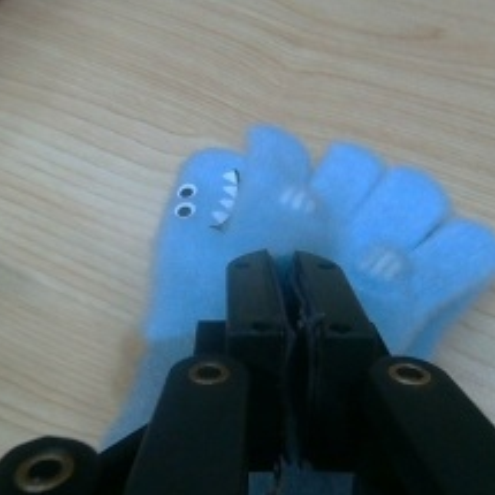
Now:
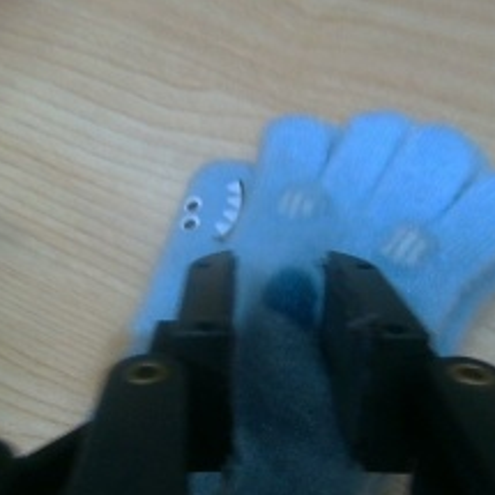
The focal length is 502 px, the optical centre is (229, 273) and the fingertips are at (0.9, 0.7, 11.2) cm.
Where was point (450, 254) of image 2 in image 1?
[422, 278]
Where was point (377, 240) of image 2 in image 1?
[358, 256]
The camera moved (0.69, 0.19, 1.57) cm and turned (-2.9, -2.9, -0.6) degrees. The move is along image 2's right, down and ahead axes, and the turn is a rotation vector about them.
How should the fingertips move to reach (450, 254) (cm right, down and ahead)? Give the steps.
Same point in image 1: (422, 278)
Lens distortion: small
Corrected for the turn = (422, 278) rotated by (2.9, 2.9, 0.6) degrees = (452, 255)
Parallax in x = 452 − 450 = 2 px, too small to triangulate
Estimated depth ≈ 12.1 cm
Right of the camera = (x − centre x) × depth / focal length = (450 − 229) × 12.1 / 502 = 5.3 cm
Down from the camera = (y − centre y) × depth / focal length = (254 − 273) × 12.1 / 502 = -0.5 cm
From the fingertips = (right, down, depth) − fingertips = (5.3, -0.5, 12.1) − (0.9, 0.7, 11.2) = (4.4, -1.2, 0.9) cm
Between the fingers? maybe
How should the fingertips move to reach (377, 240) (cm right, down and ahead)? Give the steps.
Same point in image 1: (358, 256)
Lens distortion: small
Corrected for the turn = (358, 256) rotated by (2.9, 2.9, 0.6) degrees = (386, 232)
Parallax in x = 386 − 377 = 9 px, too small to triangulate
Estimated depth ≈ 10.9 cm
Right of the camera = (x − centre x) × depth / focal length = (377 − 229) × 10.9 / 502 = 3.2 cm
Down from the camera = (y − centre y) × depth / focal length = (240 − 273) × 10.9 / 502 = -0.7 cm
From the fingertips = (right, down, depth) − fingertips = (3.2, -0.7, 10.9) − (0.9, 0.7, 11.2) = (2.3, -1.4, -0.3) cm
Between the fingers? maybe
